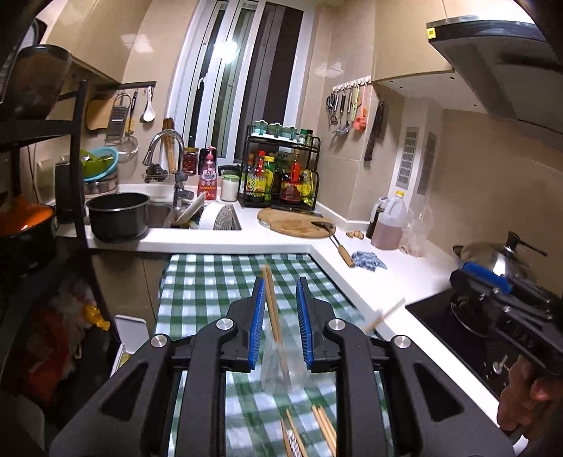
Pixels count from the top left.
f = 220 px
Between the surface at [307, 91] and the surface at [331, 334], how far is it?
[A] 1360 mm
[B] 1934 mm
[A] 1360 mm
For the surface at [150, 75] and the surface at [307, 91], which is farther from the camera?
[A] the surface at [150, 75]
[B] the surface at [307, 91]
[B] the surface at [307, 91]
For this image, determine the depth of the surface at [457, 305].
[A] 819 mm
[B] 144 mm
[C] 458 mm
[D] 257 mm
[C] 458 mm
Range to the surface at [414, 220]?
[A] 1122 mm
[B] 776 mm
[B] 776 mm
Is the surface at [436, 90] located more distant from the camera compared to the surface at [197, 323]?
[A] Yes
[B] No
[A] Yes
